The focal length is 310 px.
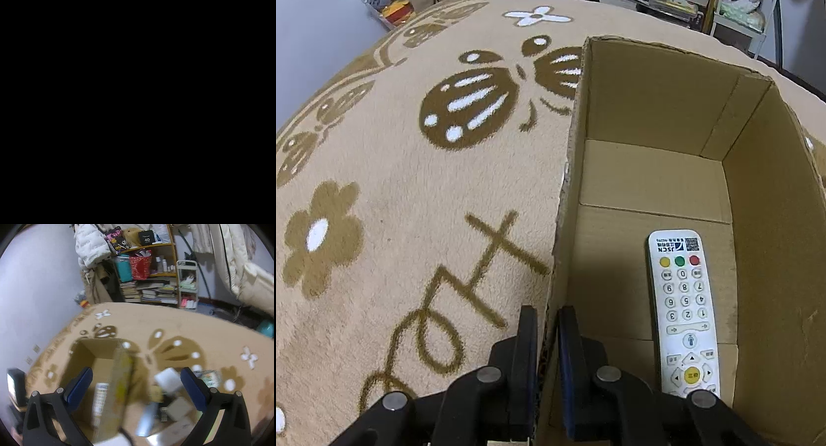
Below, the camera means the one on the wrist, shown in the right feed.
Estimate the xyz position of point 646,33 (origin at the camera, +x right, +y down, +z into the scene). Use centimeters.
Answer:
(14.1, -28.1, 37.1)

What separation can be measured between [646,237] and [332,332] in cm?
26.1

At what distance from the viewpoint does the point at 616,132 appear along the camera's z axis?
0.248 meters

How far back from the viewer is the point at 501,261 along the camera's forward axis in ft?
0.716

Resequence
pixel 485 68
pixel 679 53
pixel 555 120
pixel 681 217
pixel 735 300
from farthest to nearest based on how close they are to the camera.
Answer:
pixel 485 68 → pixel 555 120 → pixel 681 217 → pixel 735 300 → pixel 679 53

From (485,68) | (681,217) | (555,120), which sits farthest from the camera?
(485,68)

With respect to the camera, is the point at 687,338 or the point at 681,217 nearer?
the point at 687,338

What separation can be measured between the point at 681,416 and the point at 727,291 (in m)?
0.168

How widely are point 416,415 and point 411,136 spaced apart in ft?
0.902

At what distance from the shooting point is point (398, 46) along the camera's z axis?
39.9 centimetres

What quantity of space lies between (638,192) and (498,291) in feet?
0.434

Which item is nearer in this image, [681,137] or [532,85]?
[681,137]

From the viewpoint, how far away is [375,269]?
215mm

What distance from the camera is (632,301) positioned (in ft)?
0.653

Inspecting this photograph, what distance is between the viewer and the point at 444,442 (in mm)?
50

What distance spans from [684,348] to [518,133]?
0.729ft

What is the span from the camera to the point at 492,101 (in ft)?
0.959

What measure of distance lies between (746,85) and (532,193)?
0.187m

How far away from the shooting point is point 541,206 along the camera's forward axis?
0.778 feet

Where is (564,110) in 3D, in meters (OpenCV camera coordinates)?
(0.013, -0.110, 0.284)

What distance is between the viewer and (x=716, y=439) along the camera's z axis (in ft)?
0.161

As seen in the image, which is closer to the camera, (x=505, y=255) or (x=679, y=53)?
(x=679, y=53)

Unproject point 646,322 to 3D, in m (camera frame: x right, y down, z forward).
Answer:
(0.065, 0.067, 0.192)
